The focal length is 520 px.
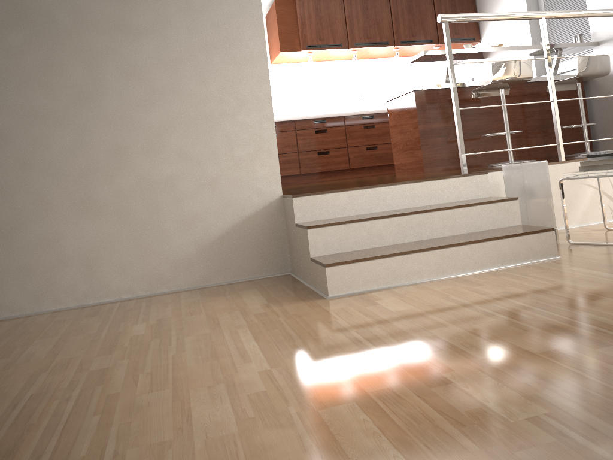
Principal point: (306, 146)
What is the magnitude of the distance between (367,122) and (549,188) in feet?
11.1

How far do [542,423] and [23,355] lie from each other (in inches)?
70.5

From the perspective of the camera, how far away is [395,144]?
5.22 meters

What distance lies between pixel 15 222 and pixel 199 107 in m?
1.11

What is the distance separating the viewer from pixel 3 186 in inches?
106

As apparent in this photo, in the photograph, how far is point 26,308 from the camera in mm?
2672

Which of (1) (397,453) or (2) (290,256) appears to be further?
(2) (290,256)

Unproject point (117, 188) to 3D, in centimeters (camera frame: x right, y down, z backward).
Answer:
(-102, 23, -283)

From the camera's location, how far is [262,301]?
2.39m

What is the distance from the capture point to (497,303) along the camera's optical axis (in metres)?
1.94

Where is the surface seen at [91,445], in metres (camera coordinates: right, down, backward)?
(-0.48, 0.67, -1.18)

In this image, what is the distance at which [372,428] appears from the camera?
3.65 feet

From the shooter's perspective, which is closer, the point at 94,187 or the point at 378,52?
the point at 94,187

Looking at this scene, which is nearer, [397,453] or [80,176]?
[397,453]

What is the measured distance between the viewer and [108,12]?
2893 millimetres

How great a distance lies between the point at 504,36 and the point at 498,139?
2104 millimetres

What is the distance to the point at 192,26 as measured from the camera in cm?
300

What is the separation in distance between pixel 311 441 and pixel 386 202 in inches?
76.0

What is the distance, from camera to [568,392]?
3.85 ft

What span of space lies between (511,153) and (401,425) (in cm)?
372

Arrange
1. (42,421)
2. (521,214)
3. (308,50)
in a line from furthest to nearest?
(308,50) → (521,214) → (42,421)

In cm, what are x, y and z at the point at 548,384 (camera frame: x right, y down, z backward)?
(57, 56, -123)

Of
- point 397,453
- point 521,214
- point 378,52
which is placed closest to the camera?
point 397,453
